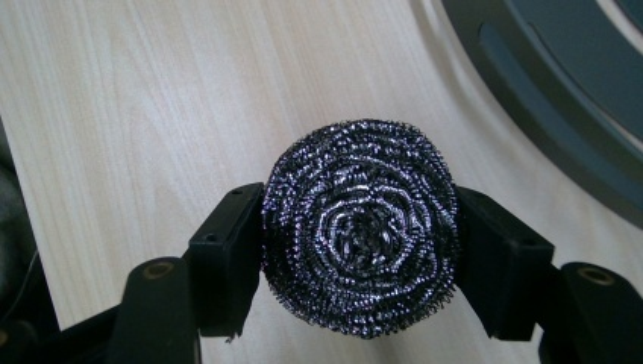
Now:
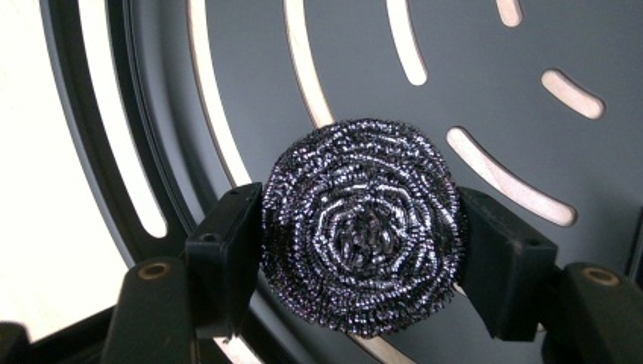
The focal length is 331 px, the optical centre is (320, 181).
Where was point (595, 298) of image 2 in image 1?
on the gripper
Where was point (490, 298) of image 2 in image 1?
on the gripper
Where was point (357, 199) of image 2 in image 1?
moved
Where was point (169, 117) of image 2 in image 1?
out of view
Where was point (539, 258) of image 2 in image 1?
on the gripper
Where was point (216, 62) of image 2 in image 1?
out of view
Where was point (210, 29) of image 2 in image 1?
out of view
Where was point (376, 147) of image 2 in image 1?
moved
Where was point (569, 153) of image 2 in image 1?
out of view
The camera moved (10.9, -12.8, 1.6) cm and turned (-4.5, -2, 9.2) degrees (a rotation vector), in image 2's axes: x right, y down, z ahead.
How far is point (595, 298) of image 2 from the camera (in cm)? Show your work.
In image 1: it moves with the camera, so can't triangulate
Estimated depth ≈ 5.5 cm
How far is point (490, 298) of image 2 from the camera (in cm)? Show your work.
In image 1: it moves with the camera, so can't triangulate
Estimated depth ≈ 7.0 cm
